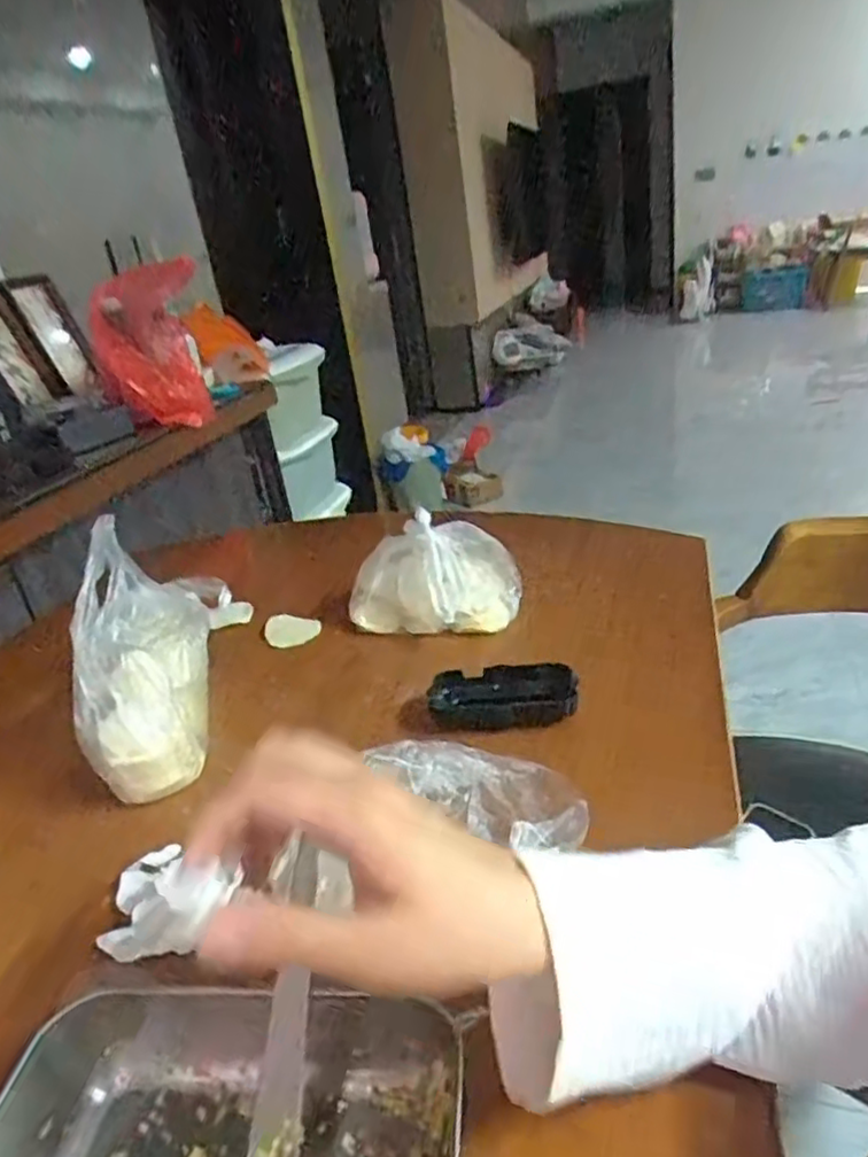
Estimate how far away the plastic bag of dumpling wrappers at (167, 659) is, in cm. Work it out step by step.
Opposite edges: (199, 578), (126, 805)
Physical size ≈ 18.8 cm
Size in the image = √((199 − 126)² + (805 − 578)²) = 238 px
Focal length ≈ 730 px
Depth = focal length × physical size ÷ size in the image = 730 × 18.8 ÷ 238 = 57.7 cm
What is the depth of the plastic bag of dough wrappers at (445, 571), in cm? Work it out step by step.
Opposite edges: (354, 579), (521, 579)
Physical size ≈ 15.7 cm
Size in the image = 521 − 354 = 167 px
Depth = focal length × physical size ÷ size in the image = 730 × 15.7 ÷ 167 = 68.6 cm
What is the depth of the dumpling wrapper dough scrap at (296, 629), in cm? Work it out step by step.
Opposite edges: (263, 631), (321, 631)
Physical size ≈ 5.7 cm
Size in the image = 321 − 263 = 58 px
Depth = focal length × physical size ÷ size in the image = 730 × 5.7 ÷ 58 = 71.7 cm
